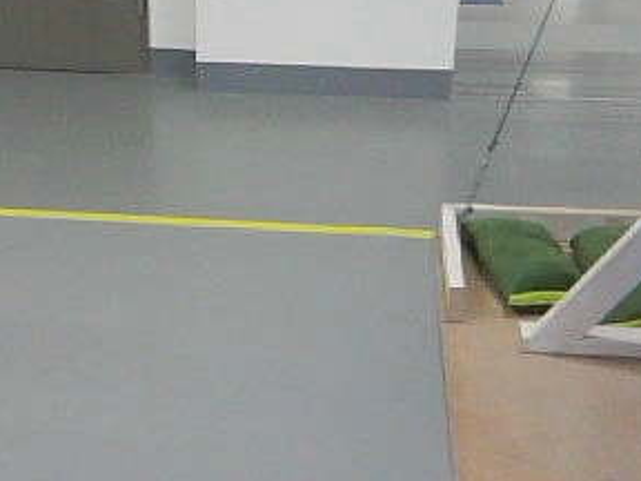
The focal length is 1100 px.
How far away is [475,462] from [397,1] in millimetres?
2648

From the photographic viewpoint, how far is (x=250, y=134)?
3.718 m

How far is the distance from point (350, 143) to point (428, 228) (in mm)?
814

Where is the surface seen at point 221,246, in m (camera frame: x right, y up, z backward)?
(-0.251, -0.013, -2.751)

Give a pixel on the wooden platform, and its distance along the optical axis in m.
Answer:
[557, 477], 1.779 m

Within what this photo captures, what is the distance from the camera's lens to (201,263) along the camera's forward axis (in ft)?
8.654

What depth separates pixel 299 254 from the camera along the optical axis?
8.860 feet

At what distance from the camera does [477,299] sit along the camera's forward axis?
7.972ft

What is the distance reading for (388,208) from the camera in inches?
120.37

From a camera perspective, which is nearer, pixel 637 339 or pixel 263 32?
pixel 637 339

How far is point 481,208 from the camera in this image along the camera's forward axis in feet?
9.265

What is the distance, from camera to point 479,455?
1836mm

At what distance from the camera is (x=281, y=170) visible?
11.022 ft

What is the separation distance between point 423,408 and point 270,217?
3.520ft

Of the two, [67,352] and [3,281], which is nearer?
[67,352]

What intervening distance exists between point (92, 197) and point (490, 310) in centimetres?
126.1

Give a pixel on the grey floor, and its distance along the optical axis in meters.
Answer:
(90, 368), 2.109 meters

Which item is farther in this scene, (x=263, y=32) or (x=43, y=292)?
(x=263, y=32)

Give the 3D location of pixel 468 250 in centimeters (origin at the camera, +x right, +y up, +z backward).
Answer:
(35.7, -2.5, -269.7)
